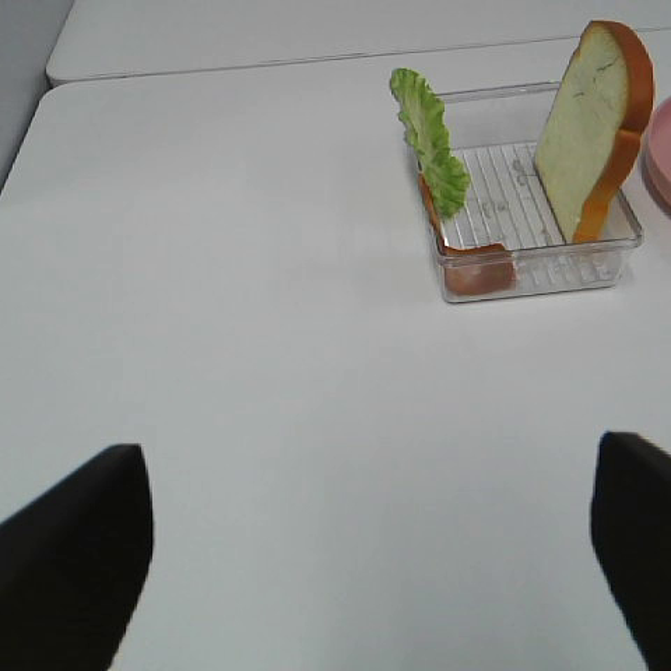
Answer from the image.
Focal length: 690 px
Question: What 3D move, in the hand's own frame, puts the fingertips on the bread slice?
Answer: right by 0.155 m / up by 0.006 m / forward by 0.373 m

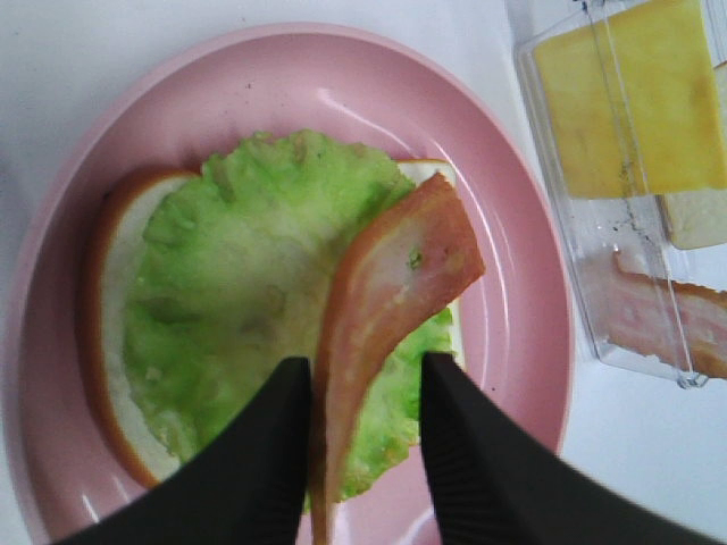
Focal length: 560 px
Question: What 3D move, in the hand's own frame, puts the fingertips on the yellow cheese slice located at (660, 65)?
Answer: right by 0.125 m / up by 0.060 m / forward by 0.141 m

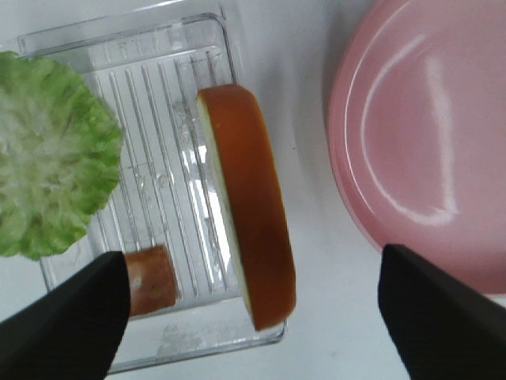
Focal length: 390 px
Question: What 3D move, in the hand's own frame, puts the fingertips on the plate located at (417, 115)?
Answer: right by 0.111 m / up by 0.016 m / forward by 0.152 m

